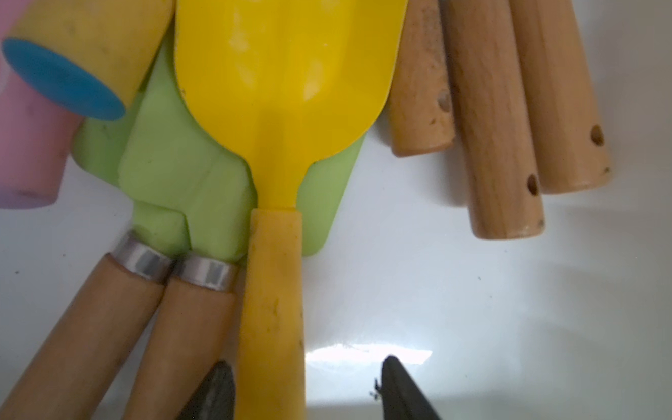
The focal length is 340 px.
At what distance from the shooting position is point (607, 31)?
4.87 inches

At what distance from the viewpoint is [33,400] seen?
0.093 m

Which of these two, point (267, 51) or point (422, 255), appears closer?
point (267, 51)

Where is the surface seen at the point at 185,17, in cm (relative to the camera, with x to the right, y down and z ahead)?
(-3.9, -4.6, 8.1)

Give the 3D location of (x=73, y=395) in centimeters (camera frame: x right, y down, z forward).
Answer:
(-7.5, 4.9, 9.4)

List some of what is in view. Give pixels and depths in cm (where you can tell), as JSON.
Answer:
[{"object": "yellow shovel", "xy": [292, 30], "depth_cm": 9.1}, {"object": "yellow handle", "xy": [271, 318]}]

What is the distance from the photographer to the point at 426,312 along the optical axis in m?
0.142

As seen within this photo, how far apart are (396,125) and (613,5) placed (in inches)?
3.44

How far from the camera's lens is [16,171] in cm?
7.2

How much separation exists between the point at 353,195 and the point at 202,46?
7.1 cm

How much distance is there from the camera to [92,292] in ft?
0.319

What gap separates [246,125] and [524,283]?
0.124 meters

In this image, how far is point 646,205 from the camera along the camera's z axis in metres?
0.115

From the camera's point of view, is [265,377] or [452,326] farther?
[452,326]

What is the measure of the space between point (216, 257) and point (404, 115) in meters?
0.073

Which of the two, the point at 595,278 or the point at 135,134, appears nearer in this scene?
the point at 135,134

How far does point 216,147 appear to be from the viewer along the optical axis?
10.0cm

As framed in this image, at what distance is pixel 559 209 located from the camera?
0.449 feet
